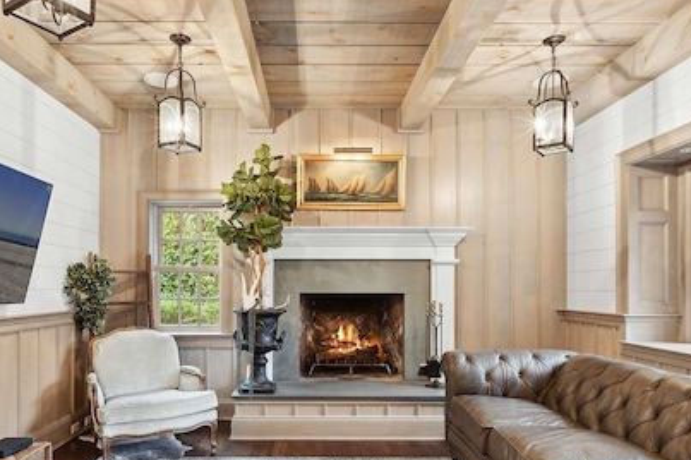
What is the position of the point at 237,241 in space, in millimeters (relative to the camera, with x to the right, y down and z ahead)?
(-889, 99, 4619)

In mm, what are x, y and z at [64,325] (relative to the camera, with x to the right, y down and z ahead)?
(-2183, 741, 4266)

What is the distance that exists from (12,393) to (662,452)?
3.66 m

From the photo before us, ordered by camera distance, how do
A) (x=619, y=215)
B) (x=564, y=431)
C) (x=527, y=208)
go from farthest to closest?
(x=527, y=208) > (x=619, y=215) > (x=564, y=431)

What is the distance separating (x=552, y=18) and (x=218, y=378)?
378cm

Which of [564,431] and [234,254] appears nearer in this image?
[564,431]

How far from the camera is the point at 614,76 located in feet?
14.0

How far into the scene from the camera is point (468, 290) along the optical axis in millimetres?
5201

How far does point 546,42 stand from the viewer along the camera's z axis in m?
3.90

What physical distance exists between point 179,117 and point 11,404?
2.15 metres

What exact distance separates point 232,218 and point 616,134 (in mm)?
3073

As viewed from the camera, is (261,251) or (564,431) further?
(261,251)

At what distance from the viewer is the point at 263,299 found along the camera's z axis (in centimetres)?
493

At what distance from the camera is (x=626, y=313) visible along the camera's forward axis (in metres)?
4.28

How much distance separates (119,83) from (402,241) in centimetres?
269

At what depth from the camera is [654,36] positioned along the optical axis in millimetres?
3774

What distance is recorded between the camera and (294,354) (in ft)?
16.8

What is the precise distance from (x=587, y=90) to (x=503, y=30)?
134cm

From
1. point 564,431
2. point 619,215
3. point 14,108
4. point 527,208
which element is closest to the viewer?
point 564,431

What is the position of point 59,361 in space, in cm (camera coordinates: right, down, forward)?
(-218, 100, 416)

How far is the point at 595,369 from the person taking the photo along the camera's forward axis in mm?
3324

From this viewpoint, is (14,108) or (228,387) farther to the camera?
(228,387)

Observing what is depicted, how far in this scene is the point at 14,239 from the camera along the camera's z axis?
11.1 feet
